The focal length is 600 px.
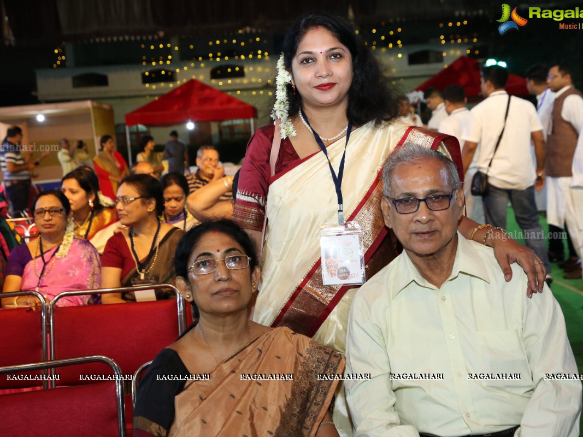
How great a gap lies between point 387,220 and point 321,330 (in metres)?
0.53

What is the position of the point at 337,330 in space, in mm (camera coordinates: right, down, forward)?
(173, 424, 2269)

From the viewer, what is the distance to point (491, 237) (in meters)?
2.06

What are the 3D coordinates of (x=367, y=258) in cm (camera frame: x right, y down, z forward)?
(29, 15, 229)

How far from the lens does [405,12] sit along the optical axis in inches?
327

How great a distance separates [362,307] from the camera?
2.03 metres

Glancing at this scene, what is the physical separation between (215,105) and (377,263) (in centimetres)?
982

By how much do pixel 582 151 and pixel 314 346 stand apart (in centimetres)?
249

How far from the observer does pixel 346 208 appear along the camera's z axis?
225 cm

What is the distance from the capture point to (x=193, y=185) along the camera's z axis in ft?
19.9

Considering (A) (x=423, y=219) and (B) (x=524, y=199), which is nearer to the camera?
(A) (x=423, y=219)

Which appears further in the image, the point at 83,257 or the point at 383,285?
the point at 83,257

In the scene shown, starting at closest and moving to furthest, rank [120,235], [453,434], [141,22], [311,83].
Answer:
[453,434], [311,83], [120,235], [141,22]

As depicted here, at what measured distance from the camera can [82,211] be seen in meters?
5.03

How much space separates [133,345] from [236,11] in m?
6.53

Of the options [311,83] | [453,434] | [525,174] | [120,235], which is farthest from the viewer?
[525,174]

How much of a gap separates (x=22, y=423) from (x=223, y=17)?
290 inches

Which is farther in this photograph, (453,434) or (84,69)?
(84,69)

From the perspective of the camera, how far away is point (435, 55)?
23.8m

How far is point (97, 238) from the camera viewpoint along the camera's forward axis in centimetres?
484

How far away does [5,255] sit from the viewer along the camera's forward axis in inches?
195

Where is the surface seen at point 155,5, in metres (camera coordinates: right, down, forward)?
(-1.87, -2.94, 8.35)

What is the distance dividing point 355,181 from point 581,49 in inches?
536
